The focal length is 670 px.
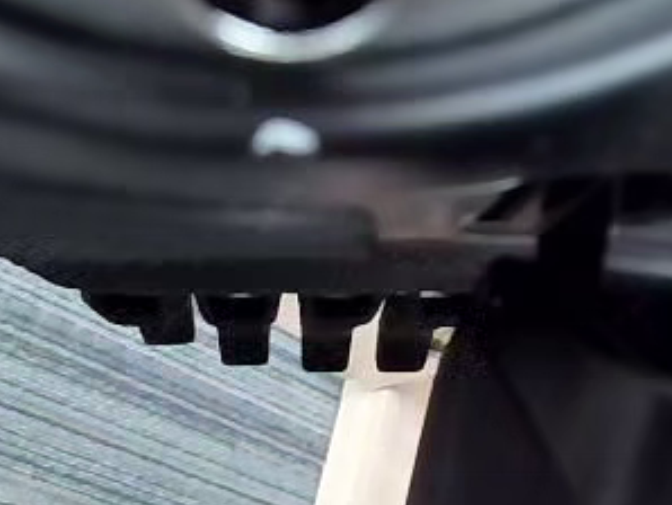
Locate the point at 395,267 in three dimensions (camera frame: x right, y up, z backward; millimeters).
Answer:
(6, -2, -70)

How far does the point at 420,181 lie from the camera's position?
0.181 ft

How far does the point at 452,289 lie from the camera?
78 millimetres

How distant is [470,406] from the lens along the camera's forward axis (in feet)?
0.195

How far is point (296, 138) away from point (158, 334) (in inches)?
3.76

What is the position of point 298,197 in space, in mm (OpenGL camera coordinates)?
(-3, 4, -55)

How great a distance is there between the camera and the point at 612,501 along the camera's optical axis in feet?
0.149

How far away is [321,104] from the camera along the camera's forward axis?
0.051 meters

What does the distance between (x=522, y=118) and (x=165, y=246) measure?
1.26 inches

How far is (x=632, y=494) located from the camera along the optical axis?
4.5cm

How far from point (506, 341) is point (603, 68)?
2.1 cm

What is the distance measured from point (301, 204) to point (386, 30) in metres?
0.014

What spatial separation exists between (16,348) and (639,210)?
0.511 meters

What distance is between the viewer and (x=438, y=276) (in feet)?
0.239

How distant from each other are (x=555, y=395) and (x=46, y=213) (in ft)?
0.144

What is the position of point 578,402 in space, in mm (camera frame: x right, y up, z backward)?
(18, -11, -49)

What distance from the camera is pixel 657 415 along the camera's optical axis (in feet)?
0.146

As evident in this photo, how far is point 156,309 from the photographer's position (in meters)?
0.124
